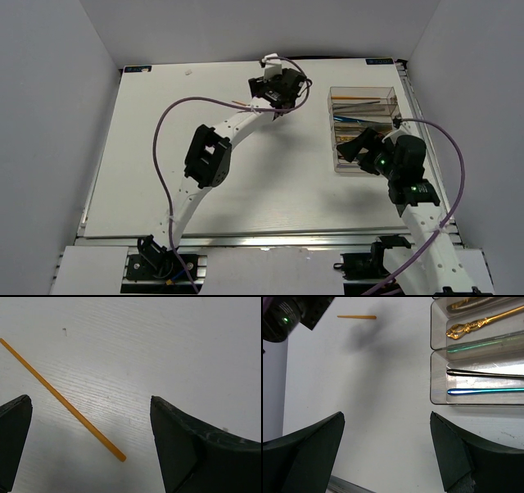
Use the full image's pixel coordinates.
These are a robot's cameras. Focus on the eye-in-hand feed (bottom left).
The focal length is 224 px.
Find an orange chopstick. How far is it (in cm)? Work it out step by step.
Location: (62, 400)
Edges: (0, 338), (124, 460)
Size in the image = √((124 − 0)² + (460 − 338)²) = 174 px
Real size ≈ 18.8 cm
Distance from the camera = focal length × real size ÷ size in the image = 224 × 18.8 ÷ 174 = 24.2 cm
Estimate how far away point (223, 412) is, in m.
0.24
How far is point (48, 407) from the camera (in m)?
0.23
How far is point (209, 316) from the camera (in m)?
0.26
